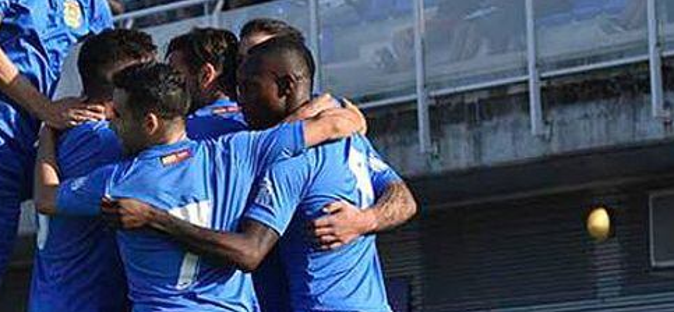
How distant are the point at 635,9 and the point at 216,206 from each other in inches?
394

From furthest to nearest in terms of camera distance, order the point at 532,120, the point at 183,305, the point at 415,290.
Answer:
the point at 415,290 > the point at 532,120 > the point at 183,305

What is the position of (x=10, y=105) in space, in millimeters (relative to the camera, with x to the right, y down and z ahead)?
(-1179, -184, 9691)

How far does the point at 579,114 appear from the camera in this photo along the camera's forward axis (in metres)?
19.2

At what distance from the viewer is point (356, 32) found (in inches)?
786

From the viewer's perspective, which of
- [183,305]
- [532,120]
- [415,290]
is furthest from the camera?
[415,290]

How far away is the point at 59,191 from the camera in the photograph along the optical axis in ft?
29.7

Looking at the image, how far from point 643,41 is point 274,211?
394 inches

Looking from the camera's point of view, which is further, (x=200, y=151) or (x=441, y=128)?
(x=441, y=128)

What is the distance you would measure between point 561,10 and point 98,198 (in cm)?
1047

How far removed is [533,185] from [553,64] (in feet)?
8.56

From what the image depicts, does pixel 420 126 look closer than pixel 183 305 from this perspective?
No

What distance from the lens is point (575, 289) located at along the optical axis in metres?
21.7

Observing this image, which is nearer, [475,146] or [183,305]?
[183,305]

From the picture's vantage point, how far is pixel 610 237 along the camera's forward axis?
21.5 m

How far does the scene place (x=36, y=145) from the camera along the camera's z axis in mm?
9679

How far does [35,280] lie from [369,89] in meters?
10.8

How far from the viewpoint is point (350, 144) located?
9.27m

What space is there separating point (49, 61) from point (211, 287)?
1465 millimetres

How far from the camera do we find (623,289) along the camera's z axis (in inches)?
840

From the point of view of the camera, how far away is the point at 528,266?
2205 centimetres

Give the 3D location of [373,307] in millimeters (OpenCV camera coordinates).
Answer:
(125, 521, 9274)

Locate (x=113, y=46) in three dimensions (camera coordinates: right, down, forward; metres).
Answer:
(-0.77, -0.38, 9.26)
